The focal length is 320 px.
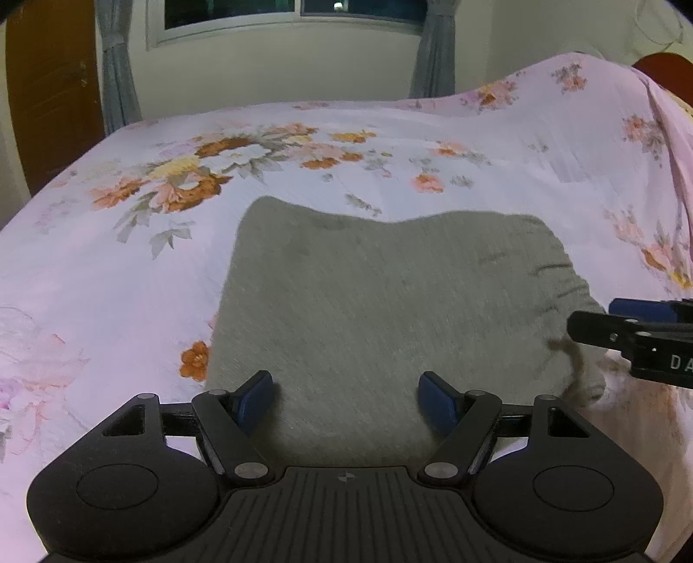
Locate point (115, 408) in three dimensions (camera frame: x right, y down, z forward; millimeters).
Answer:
(-160, 75, 173)

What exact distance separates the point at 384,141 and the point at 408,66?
58.61 inches

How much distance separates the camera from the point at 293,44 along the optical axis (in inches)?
54.32

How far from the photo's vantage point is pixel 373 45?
145.8cm

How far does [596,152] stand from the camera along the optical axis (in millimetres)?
486

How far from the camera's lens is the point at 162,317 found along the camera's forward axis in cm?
24.2

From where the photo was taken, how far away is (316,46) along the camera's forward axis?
4.632ft

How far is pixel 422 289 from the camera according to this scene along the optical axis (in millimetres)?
225

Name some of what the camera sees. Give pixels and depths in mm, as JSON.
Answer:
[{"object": "pink floral bed sheet", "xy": [129, 259], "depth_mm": 304}]

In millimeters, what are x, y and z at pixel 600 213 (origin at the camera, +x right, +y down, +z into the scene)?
(477, -164, 455)

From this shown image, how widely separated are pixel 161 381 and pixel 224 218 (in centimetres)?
23.0

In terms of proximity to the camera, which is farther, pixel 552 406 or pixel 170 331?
pixel 170 331

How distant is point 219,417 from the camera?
8.3 centimetres

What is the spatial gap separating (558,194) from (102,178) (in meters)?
0.90

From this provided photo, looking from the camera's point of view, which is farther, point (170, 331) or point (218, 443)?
point (170, 331)

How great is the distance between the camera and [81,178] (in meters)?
0.51

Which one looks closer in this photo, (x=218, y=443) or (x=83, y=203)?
(x=218, y=443)

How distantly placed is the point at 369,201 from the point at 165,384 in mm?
317
